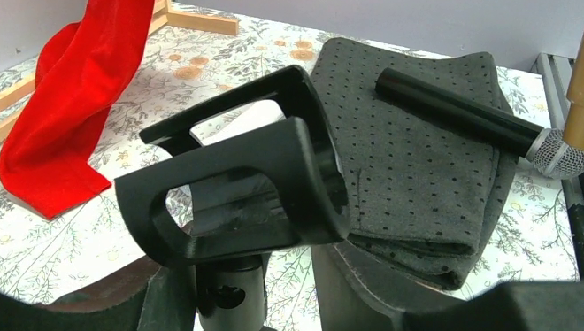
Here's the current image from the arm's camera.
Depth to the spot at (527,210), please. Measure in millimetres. Roughly 375 millimetres from the viewpoint.
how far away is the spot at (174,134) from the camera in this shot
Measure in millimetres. The spot at (174,134) sits about 96 millimetres away.
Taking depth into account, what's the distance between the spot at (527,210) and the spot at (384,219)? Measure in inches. It comes to 6.4 inches.
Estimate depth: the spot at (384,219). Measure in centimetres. Estimated at 31.3 centimetres.
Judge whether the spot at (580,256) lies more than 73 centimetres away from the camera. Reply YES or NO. NO
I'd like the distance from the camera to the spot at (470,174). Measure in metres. I'd estimate 0.371 metres.
